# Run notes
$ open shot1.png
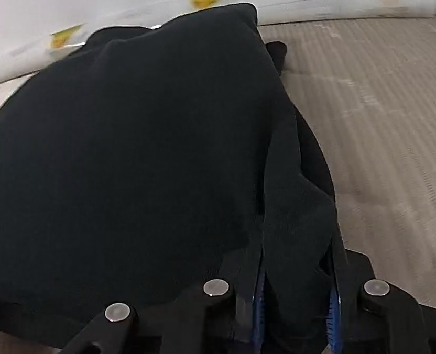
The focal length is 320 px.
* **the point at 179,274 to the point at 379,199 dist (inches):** 5.0
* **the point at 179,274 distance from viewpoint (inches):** 5.5
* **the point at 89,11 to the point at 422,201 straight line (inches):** 20.8
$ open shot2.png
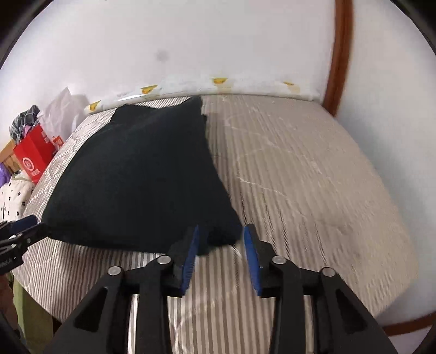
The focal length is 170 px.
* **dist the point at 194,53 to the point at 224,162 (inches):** 16.8
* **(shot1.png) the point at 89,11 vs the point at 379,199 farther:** point at 89,11
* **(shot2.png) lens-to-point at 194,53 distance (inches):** 17.0
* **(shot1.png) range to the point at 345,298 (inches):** 2.8
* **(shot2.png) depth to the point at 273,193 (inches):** 10.4
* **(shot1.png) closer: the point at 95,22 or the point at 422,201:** point at 422,201
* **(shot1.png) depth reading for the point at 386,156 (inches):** 8.0
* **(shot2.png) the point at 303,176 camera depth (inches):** 11.0
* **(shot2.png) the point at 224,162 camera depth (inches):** 12.3
